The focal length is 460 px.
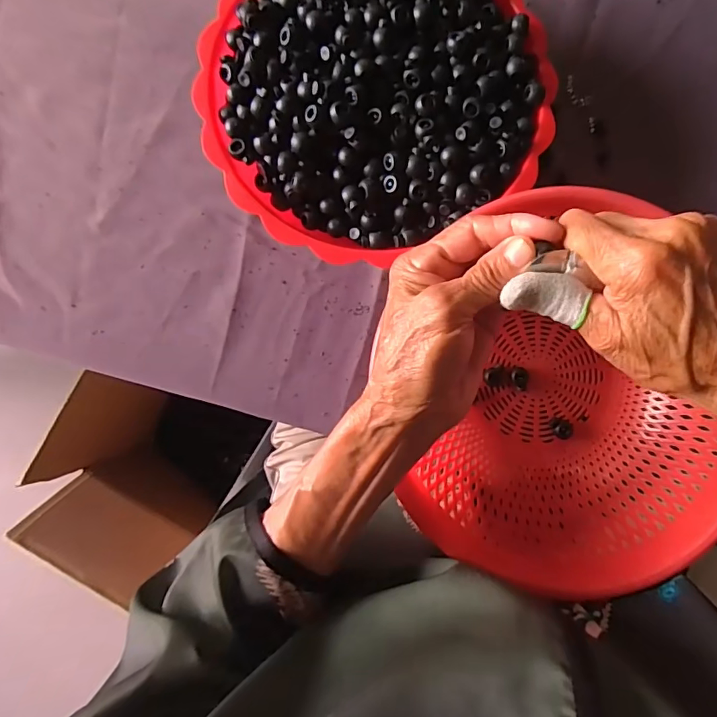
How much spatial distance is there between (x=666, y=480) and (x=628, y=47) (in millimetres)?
364

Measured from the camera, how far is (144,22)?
1.319ft

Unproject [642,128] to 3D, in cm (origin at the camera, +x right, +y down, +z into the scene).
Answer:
(24.5, -19.8, 34.6)

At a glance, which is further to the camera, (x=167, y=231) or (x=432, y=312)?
(x=167, y=231)

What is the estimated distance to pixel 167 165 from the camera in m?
0.406

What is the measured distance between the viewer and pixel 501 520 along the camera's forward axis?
1.124 ft

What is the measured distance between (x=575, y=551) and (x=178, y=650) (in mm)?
241

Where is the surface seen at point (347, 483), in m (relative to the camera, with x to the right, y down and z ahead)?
(-0.002, 0.063, 0.256)

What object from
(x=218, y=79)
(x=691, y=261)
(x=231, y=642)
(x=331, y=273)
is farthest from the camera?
(x=331, y=273)

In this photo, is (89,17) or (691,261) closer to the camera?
(691,261)

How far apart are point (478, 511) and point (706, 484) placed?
15.9cm

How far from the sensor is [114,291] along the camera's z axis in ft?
1.364

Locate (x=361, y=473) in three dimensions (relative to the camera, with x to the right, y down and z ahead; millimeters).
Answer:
(5, 57, 250)

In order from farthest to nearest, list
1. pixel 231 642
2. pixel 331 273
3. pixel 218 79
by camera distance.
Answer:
pixel 331 273
pixel 218 79
pixel 231 642

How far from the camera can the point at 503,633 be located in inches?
8.61

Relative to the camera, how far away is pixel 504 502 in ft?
1.175

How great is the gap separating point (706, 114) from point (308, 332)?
15.59 inches

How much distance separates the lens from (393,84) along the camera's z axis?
302 mm

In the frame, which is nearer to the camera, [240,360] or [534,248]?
[534,248]

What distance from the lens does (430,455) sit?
350 millimetres

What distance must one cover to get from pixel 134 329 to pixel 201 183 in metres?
0.132

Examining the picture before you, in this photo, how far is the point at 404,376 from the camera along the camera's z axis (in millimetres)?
214

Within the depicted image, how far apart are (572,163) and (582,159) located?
1.0 centimetres
